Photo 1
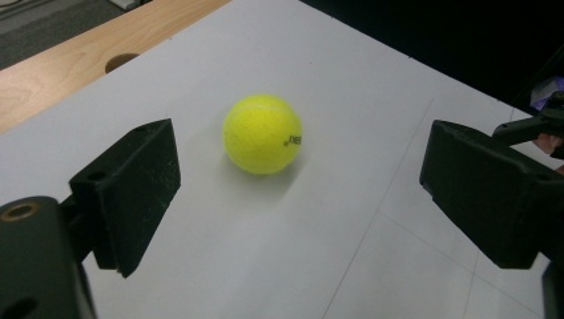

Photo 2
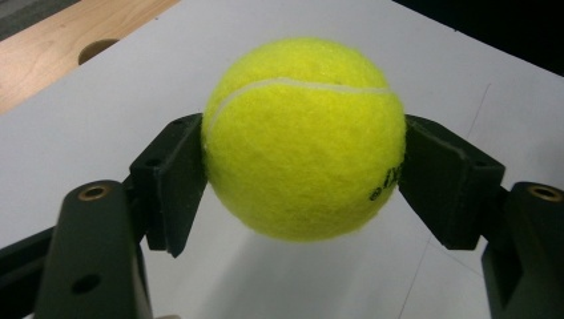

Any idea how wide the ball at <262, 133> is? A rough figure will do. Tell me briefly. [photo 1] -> In reality, the ball at <262, 133> is 6 centimetres wide.
